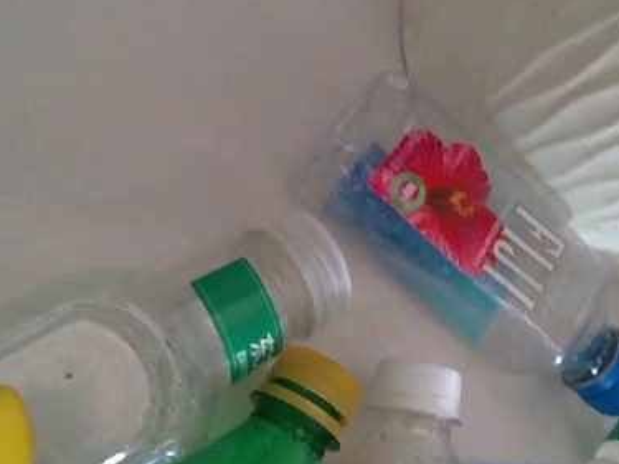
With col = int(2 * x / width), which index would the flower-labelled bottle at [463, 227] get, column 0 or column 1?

column 1

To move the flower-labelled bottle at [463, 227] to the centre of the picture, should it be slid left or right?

left

